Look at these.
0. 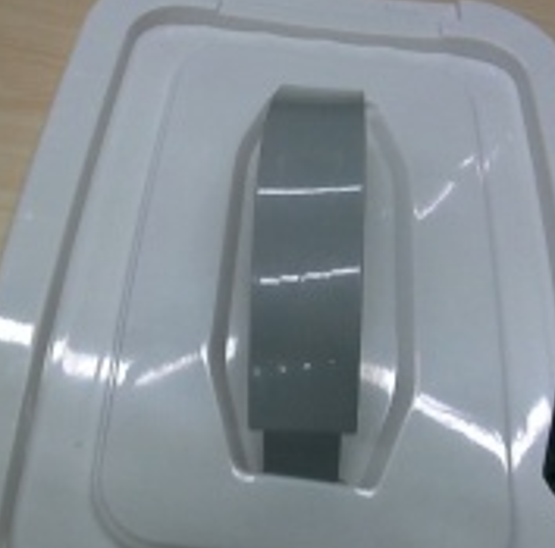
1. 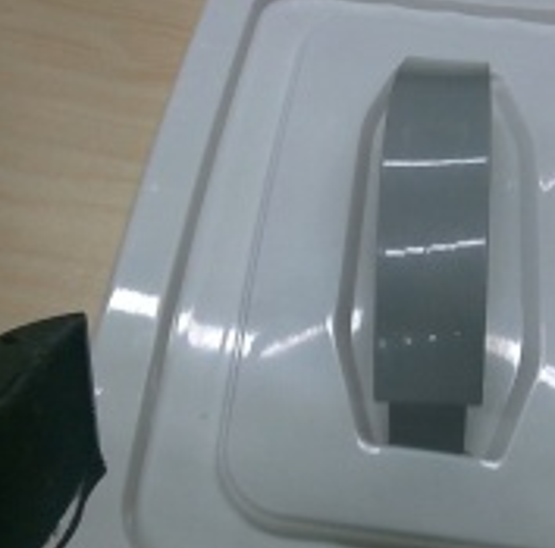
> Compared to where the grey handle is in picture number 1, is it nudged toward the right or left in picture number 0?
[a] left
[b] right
a
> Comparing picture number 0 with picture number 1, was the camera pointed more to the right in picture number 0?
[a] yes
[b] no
a
